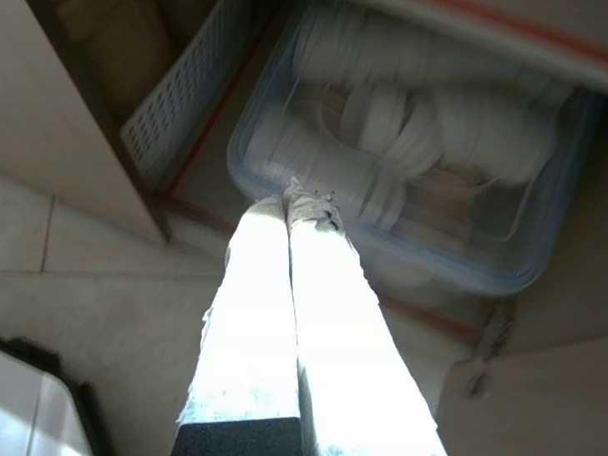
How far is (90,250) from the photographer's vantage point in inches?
30.32

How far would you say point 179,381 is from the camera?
2.371ft

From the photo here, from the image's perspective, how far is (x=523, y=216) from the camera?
20.70 inches

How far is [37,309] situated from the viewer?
0.74 m

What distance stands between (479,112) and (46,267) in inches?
24.19

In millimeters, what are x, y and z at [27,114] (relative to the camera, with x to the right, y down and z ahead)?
(-238, -99, 440)

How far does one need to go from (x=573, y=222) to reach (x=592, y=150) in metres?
0.08

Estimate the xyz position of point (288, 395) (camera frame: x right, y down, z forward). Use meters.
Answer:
(-0.003, 0.024, 0.079)

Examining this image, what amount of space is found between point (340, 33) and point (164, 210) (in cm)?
31.4

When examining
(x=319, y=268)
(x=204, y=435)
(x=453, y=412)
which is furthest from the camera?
(x=453, y=412)

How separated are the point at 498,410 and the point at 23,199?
0.70m

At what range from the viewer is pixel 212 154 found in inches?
28.65

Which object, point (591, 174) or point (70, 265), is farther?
point (70, 265)

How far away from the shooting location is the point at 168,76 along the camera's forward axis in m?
0.56

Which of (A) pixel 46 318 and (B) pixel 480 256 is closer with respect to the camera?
(B) pixel 480 256

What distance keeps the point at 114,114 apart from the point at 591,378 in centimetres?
47.6

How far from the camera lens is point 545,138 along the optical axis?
0.55 metres

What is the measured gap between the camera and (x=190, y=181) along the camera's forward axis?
0.72m

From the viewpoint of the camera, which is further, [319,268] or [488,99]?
[488,99]

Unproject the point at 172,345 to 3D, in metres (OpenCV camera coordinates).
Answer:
(-0.186, 0.164, 0.737)

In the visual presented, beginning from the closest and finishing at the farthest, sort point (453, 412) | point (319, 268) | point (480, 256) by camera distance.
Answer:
point (319, 268)
point (480, 256)
point (453, 412)

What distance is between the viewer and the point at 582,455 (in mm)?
373

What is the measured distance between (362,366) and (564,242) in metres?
0.49
